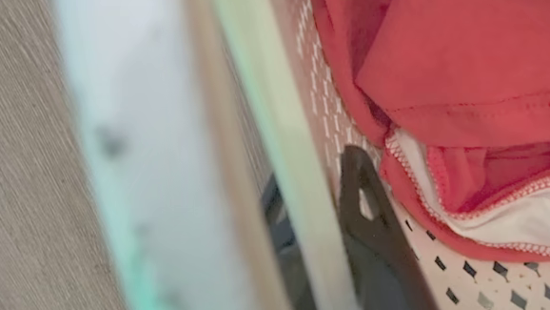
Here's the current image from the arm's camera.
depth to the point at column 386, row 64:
128 mm
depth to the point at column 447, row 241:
164 mm
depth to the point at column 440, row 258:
165 mm
